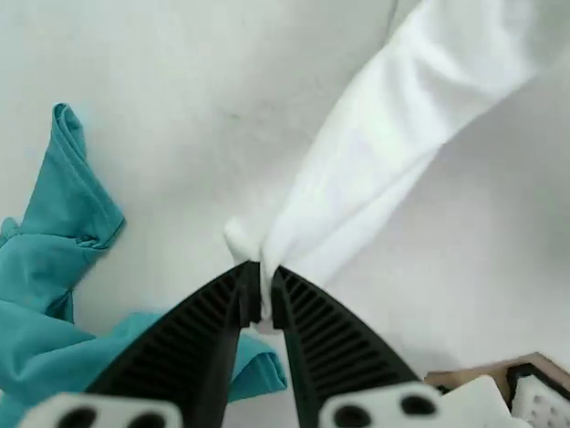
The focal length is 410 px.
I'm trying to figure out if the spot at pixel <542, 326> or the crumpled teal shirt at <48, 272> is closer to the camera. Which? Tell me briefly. The spot at pixel <542, 326>, by the look of it.
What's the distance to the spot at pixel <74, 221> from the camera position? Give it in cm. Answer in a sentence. I'd say 30.1 cm.
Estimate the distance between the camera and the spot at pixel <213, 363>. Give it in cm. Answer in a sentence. The spot at pixel <213, 363> sits about 9.1 cm away.
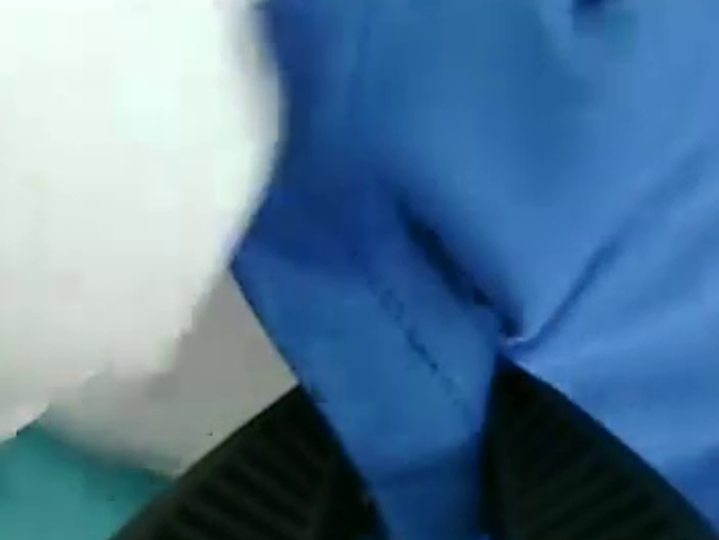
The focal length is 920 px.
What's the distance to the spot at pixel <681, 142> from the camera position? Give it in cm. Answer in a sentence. I'd say 11.1 cm.
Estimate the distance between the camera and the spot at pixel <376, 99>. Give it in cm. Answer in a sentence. The spot at pixel <376, 99> sits about 10.9 cm away.
